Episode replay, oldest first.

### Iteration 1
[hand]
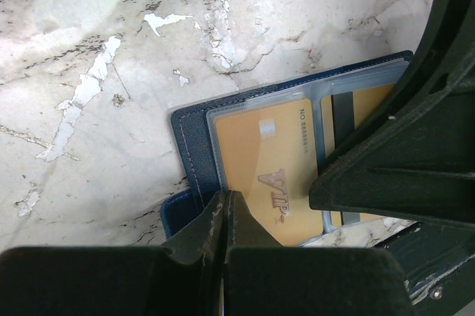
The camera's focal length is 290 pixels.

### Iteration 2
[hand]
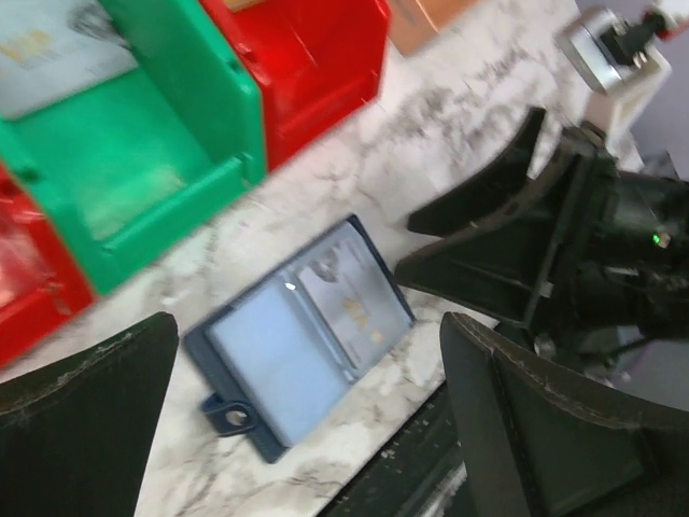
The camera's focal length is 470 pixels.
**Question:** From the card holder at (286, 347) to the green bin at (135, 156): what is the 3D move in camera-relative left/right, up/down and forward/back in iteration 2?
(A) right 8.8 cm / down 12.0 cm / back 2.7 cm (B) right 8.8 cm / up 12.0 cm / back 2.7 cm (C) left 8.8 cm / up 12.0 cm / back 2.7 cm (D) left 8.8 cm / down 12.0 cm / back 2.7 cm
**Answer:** (C) left 8.8 cm / up 12.0 cm / back 2.7 cm

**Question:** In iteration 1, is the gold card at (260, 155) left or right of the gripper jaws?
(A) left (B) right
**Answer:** (B) right

